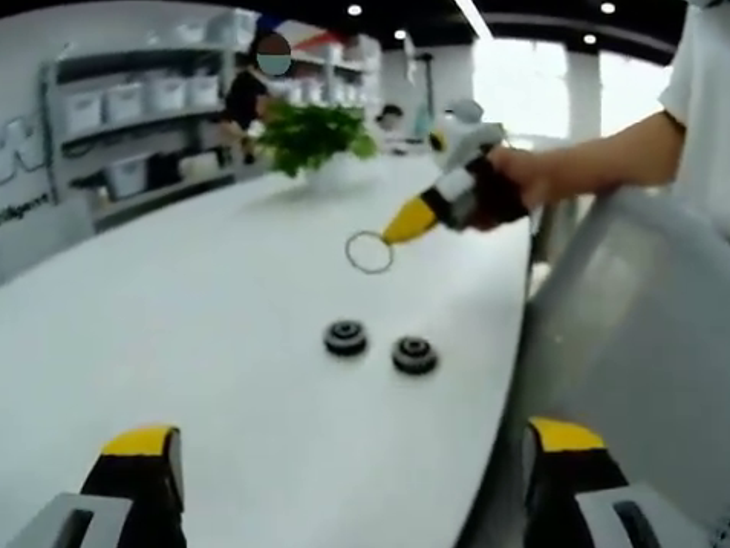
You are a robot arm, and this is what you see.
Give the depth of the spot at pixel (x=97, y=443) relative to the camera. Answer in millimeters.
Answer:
188mm
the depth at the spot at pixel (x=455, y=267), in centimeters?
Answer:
48.5cm
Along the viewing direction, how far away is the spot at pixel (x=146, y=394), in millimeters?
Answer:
253mm
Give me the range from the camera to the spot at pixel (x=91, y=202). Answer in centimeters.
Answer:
153.9cm
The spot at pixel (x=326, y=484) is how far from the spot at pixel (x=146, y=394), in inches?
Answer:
8.0in
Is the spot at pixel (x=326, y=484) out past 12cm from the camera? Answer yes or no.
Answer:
yes
